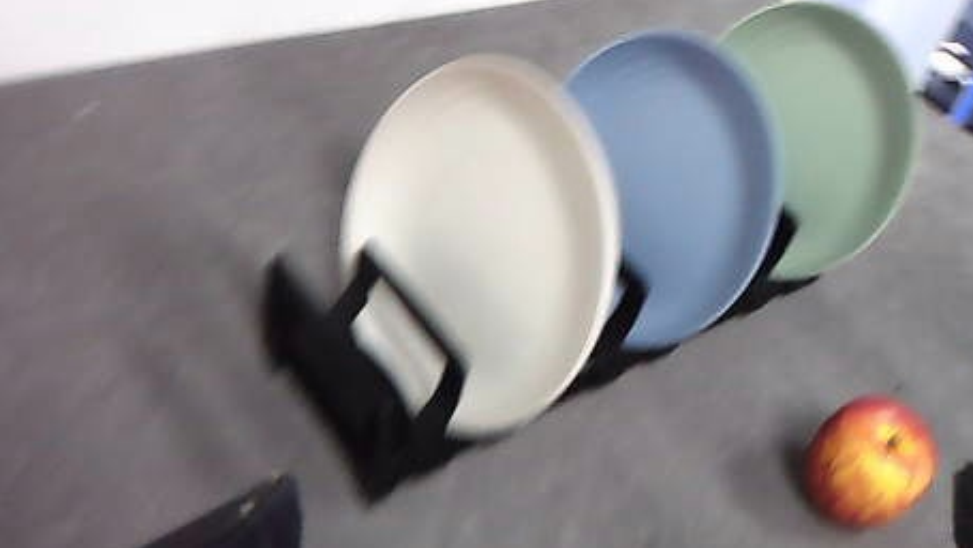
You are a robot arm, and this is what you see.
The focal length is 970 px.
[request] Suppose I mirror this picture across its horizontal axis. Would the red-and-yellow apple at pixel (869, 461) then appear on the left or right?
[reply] right
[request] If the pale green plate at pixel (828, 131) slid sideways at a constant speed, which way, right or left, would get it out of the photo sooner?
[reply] right
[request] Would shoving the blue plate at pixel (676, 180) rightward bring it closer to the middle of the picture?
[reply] no
